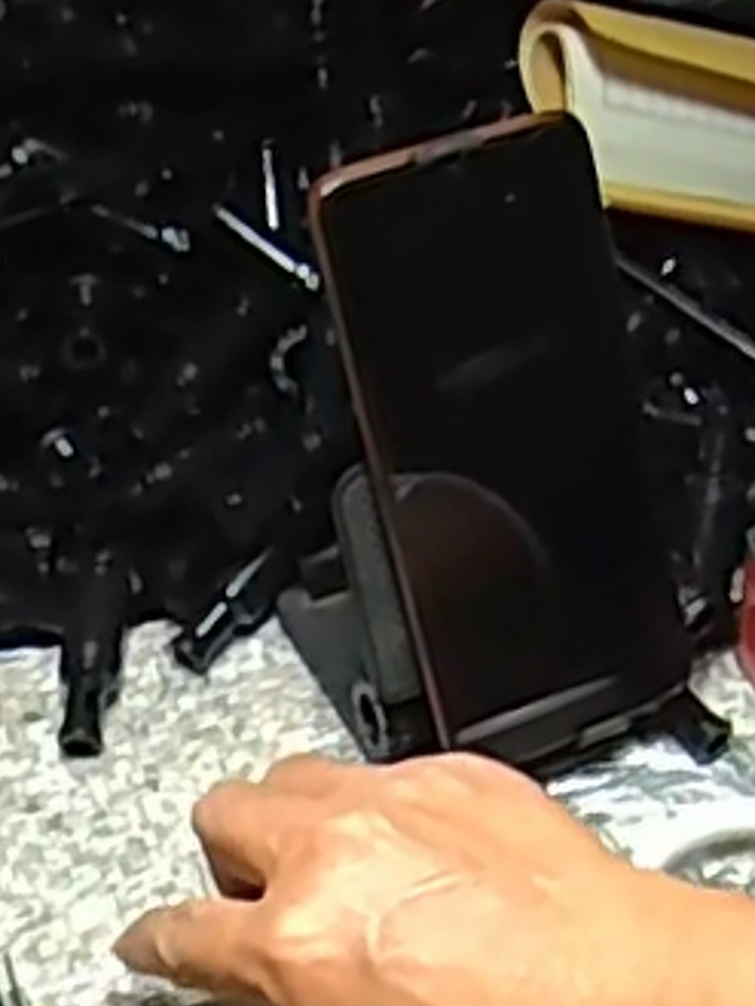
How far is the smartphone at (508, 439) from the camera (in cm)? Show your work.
Edges: (413, 147), (532, 767)
Physical size parallel to the image plane ~ 16.7 cm
Size in pixels = sqrt((532 - 413)**2 + (767 - 147)**2) = 631 px
Focal length ~ 1710 px
Depth = focal length * physical size / size in pixels = 1710 * 16.7 / 631 = 45.3 cm
